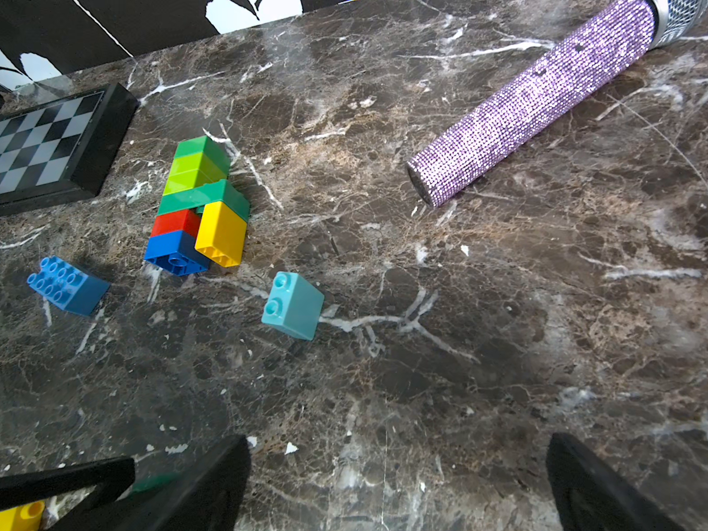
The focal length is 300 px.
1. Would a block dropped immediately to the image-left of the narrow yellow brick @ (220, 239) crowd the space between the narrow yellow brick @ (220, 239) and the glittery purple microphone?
No
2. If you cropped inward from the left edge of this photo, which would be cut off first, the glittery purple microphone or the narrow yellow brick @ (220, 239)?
The narrow yellow brick
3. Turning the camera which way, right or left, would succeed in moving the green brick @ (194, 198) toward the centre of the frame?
Left
